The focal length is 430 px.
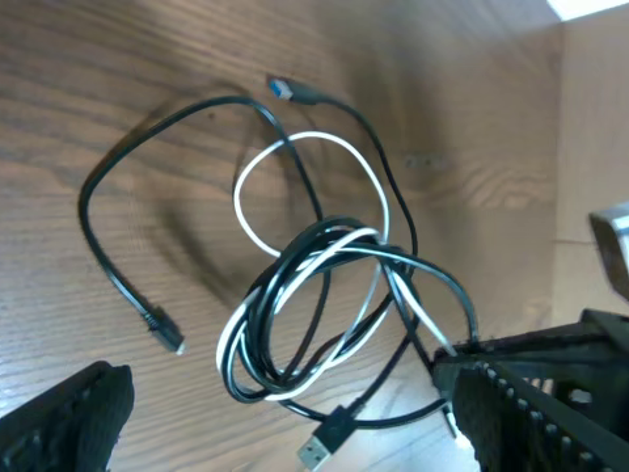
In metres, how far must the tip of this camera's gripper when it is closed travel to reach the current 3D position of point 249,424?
0.219

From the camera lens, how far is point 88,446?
0.080 m

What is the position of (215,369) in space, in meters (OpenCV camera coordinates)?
(-0.062, 0.084, 0.265)

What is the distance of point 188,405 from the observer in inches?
9.92

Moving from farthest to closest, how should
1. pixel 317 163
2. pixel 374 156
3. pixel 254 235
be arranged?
pixel 374 156 > pixel 317 163 > pixel 254 235

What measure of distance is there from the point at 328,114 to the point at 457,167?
235mm

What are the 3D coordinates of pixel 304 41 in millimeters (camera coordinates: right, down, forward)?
(-7, -142, 310)

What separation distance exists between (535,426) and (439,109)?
44.0 cm

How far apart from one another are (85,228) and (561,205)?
85.3 cm

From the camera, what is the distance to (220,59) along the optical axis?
0.846ft

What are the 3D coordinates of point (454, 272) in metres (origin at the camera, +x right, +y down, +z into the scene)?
(0.165, 0.043, 0.510)

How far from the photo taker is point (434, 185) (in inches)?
18.28

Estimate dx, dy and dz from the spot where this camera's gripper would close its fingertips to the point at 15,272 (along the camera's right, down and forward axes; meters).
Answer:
(-0.129, -0.018, 0.088)

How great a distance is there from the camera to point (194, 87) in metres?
0.245

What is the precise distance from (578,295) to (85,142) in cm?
87.0

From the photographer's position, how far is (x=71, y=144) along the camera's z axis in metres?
0.198

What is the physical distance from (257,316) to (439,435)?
1.381 feet

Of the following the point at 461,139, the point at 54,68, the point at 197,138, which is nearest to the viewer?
the point at 54,68

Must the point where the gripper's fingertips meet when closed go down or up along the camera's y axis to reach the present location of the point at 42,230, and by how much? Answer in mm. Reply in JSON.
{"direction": "up", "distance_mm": 37}

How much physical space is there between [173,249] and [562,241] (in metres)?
0.804

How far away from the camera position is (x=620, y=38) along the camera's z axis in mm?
757

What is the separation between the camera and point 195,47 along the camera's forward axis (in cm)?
24.5

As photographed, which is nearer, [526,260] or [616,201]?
[526,260]

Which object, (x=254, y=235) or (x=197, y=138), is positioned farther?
(x=254, y=235)

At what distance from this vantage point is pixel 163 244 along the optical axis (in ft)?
0.772

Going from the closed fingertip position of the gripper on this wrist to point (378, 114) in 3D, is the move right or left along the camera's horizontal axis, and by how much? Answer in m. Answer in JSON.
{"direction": "right", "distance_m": 0.061}

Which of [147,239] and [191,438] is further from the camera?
[191,438]
